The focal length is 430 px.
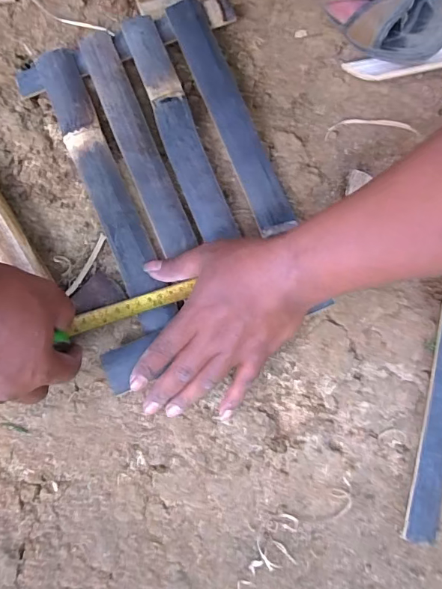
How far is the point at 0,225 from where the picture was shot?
389 millimetres

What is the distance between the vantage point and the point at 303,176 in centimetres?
44.1

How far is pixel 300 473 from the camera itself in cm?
39.0

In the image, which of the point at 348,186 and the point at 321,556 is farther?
the point at 348,186

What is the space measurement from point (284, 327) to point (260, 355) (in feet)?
0.102

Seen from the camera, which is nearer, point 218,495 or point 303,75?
point 218,495

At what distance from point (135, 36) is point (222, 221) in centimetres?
21.7

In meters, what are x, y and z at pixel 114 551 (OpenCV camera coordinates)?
(-0.090, 0.217, 0.371)

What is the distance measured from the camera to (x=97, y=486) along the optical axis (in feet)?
1.248

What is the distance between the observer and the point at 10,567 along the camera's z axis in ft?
1.189

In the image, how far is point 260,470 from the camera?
15.28 inches

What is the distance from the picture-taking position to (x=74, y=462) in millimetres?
382

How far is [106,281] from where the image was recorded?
39.6 cm

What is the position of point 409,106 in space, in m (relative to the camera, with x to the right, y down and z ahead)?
(0.197, -0.198, 0.463)

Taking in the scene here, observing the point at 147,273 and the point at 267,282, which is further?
the point at 147,273

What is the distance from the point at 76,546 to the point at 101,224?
0.927ft

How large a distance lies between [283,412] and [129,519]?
0.162 m

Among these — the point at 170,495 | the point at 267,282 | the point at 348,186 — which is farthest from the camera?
the point at 348,186

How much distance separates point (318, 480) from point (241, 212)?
0.836ft

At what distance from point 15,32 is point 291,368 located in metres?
0.460

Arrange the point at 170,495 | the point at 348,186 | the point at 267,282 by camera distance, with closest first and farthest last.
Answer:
the point at 267,282, the point at 170,495, the point at 348,186

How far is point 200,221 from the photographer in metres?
0.415

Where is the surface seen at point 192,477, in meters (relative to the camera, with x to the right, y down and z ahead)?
(-0.025, 0.159, 0.383)
